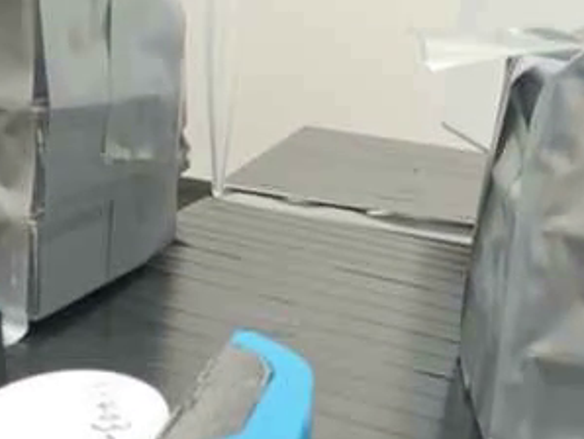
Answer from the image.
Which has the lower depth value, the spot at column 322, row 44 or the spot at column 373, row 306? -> The spot at column 373, row 306.
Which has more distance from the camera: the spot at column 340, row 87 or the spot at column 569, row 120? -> The spot at column 340, row 87.
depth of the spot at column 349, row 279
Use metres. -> About 0.38 metres.
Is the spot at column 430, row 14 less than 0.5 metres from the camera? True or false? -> False.
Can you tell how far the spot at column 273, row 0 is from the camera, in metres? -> About 1.15 metres.
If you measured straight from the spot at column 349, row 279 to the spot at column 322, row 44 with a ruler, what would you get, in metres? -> About 0.79 metres.
